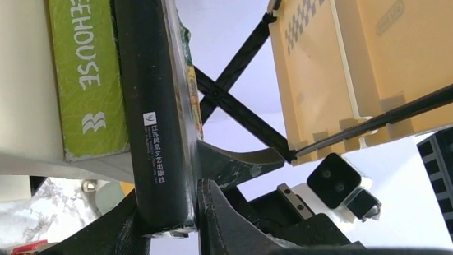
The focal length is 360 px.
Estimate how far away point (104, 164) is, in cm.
12.1
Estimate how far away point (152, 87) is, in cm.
10.7
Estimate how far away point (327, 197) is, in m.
0.319
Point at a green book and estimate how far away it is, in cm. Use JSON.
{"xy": [90, 98], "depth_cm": 11.3}
